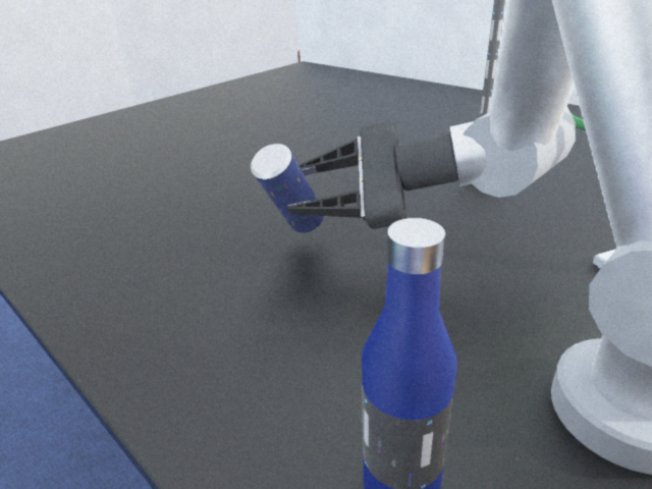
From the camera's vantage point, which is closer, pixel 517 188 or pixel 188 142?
pixel 517 188

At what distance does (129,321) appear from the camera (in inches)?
22.22

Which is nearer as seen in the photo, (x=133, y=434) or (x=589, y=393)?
(x=589, y=393)

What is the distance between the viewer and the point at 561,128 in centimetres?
53.3

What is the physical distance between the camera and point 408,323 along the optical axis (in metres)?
0.273

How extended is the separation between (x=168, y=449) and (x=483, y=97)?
682 millimetres

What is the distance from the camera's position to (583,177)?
825mm

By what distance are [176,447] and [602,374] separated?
0.363 meters

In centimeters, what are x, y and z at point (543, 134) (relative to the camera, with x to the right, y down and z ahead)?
(21.8, -11.0, 48.5)

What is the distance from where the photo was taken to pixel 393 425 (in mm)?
302

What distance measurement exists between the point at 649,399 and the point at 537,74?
0.272 m

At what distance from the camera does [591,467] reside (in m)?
0.386

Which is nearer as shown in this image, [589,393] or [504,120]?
[589,393]

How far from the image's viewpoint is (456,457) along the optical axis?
39.8 cm

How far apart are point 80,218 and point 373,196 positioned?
50.6 centimetres

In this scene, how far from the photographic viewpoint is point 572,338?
0.506 metres

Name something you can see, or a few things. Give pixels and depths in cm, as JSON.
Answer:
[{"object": "bottle", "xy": [409, 367], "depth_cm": 28.0}, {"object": "can", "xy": [285, 184], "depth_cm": 58.7}]

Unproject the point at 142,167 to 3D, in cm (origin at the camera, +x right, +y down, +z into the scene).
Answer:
(-36.5, -15.3, 96.0)
